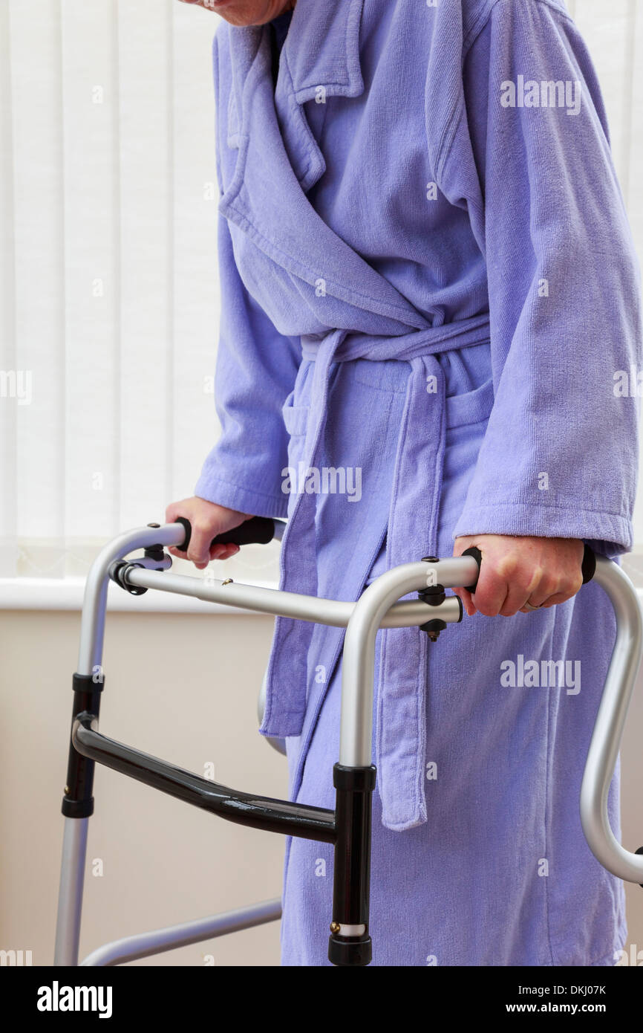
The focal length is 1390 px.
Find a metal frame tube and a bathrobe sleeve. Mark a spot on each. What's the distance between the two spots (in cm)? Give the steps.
Metal frame tube: pixel (292, 601), depth ≈ 124.5 cm
Bathrobe sleeve: pixel (248, 392), depth ≈ 167.1 cm
Gap across the image ≈ 23.3 cm
Depth gap = 167.1 - 124.5 = 42.6 cm
Straight-line distance = sqrt(gap across the image^2 + depth gap^2) = sqrt(23.3^2 + 42.6^2) = 48.6 cm
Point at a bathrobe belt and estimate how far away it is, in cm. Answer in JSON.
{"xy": [397, 551], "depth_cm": 135.3}
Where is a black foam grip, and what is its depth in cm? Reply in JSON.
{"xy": [585, 564], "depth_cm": 125.2}
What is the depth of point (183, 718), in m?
2.153
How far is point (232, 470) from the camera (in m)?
1.668
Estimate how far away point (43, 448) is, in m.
2.135
